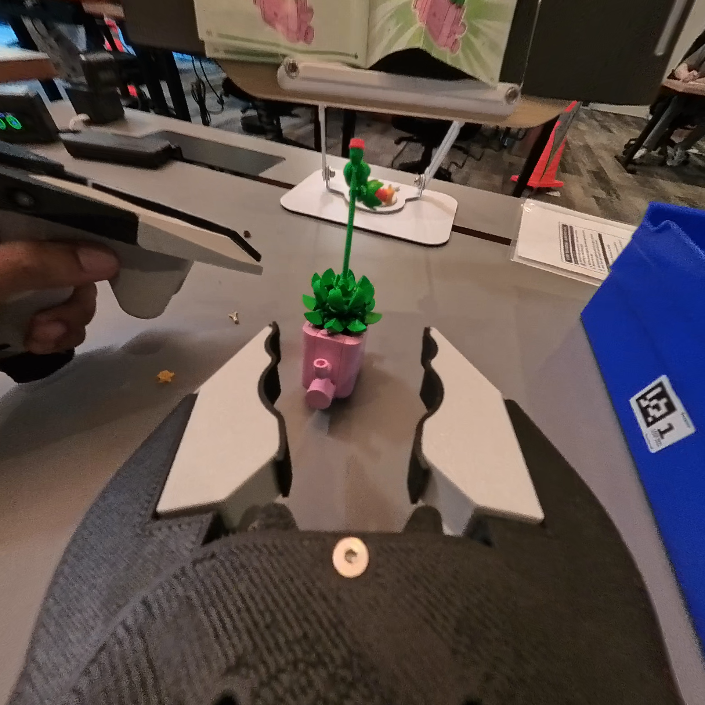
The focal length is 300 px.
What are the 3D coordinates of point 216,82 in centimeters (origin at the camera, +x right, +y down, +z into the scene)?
(-139.0, -274.8, 301.3)

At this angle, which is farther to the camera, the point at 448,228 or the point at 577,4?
the point at 448,228

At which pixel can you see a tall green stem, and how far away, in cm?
(349, 236), 16.2 cm

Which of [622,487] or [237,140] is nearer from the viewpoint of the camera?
[622,487]

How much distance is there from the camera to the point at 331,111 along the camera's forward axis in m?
3.13

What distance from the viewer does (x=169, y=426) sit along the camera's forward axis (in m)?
0.08

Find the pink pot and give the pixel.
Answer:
[335,362]

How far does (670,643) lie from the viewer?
136 mm

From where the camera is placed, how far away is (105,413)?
0.18m

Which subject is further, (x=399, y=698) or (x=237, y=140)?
(x=237, y=140)

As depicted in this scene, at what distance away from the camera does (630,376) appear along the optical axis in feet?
0.69

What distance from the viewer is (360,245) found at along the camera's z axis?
34.5 centimetres

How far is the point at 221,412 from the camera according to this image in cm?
8.3

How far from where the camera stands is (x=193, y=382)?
20.5cm

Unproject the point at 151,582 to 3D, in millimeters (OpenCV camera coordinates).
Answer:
(-34, 39, 50)

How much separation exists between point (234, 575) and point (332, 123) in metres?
3.80

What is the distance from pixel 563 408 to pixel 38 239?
0.32 m

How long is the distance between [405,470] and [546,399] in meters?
0.13

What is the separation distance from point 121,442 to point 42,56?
0.90m
